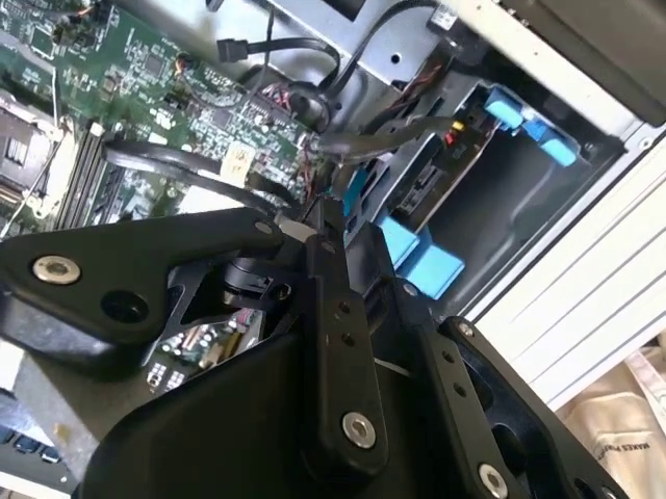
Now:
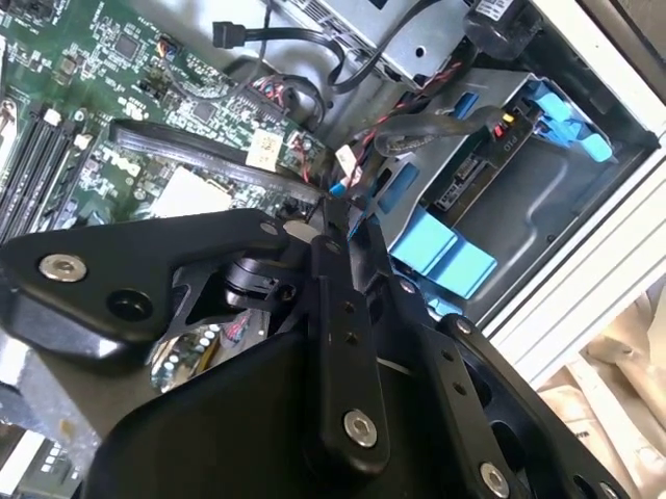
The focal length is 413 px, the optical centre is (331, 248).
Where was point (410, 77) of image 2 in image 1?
[388, 83]
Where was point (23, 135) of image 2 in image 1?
[79, 145]
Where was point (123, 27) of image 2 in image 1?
[150, 48]
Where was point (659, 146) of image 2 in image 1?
[625, 150]
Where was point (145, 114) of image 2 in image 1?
[172, 123]
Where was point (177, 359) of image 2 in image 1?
[210, 338]
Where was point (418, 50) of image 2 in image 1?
[394, 57]
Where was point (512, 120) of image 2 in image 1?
[462, 127]
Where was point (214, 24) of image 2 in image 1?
[218, 42]
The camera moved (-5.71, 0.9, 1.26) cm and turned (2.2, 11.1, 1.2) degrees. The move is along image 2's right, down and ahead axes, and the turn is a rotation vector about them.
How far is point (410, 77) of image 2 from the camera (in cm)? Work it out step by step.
Same point in image 1: (388, 83)
Lens distortion: small
Without the rotation = (388, 83) rotated by (-2.2, -11.1, -1.2) degrees = (304, 102)
Parallax in x = 304 - 410 = -106 px
Pixels from centre = 304 - 331 = -27 px
Depth = (focal length × move right - pixels from centre × move ahead) / parallax = (413 × (-5.71) - (-27) × 1.26) / (-106) = (-2358.23 - (-34.02)) / (-106) = -2324.21 / (-106) = 21.9 cm
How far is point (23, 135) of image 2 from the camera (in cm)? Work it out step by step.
Same point in image 1: (79, 145)
Lens distortion: small
Without the rotation = (79, 145) rotated by (-2.2, -11.1, -1.2) degrees = (-46, 154)
Parallax in x = -46 - 23 = -69 px
Pixels from centre = -46 - 331 = -377 px
Depth = (focal length × move right - pixels from centre × move ahead) / parallax = (413 × (-5.71) - (-377) × 1.26) / (-69) = (-2358.23 - (-475.02)) / (-69) = -1883.21 / (-69) = 27.3 cm
